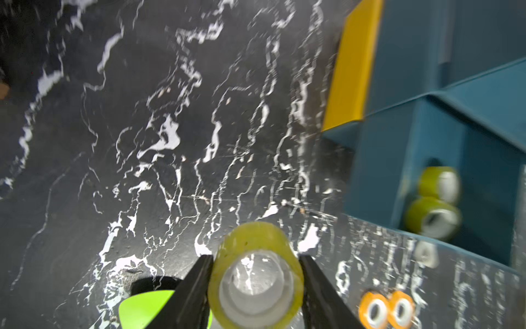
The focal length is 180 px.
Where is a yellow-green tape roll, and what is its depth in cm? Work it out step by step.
Pixel: (247, 240)
Edges: (211, 275), (302, 274)
Size in the image = √((302 - 211)² + (275 - 274)²) = 91 px
Real size ≈ 3.8 cm
Depth = focal length · real size / size in the image = 180 · 3.8 / 91 = 7.5 cm
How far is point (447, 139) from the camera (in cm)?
25.4
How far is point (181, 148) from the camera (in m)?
0.227
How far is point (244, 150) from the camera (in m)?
0.251
